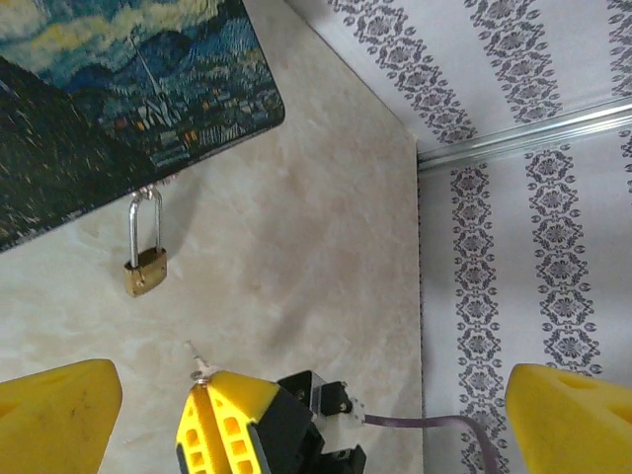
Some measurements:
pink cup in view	no
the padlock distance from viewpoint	0.26 m
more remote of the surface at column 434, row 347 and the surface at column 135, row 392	the surface at column 434, row 347
